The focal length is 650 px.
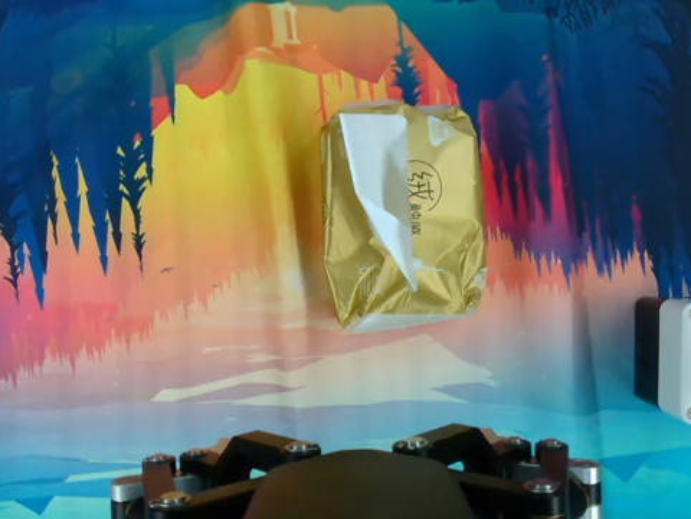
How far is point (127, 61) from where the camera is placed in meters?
0.44

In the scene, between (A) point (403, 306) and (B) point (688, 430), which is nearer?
(A) point (403, 306)

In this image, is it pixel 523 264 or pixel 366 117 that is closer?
pixel 366 117

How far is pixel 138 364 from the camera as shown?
17.56 inches

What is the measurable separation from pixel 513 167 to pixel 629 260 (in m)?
0.10

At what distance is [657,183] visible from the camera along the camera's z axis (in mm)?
442

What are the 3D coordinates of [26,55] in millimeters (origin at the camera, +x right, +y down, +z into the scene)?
(-214, -136, 445)

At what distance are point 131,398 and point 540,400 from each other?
27.9cm

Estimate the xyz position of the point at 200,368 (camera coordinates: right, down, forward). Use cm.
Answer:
(-9.9, 7.4, 44.5)

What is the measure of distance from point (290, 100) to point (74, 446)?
0.907ft

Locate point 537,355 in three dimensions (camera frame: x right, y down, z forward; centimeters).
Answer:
(13.2, 6.6, 44.3)

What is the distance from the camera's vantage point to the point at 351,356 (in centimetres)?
44.3

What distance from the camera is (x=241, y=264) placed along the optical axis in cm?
44.3

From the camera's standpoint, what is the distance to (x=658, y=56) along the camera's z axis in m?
0.44

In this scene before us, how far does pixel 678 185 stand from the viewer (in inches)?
17.40

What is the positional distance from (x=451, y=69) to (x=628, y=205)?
0.500 ft

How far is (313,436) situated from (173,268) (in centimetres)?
14.8

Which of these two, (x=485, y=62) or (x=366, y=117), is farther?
(x=485, y=62)

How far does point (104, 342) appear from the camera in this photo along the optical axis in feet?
1.46

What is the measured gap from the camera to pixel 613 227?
443mm

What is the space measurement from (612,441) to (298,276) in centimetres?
24.4
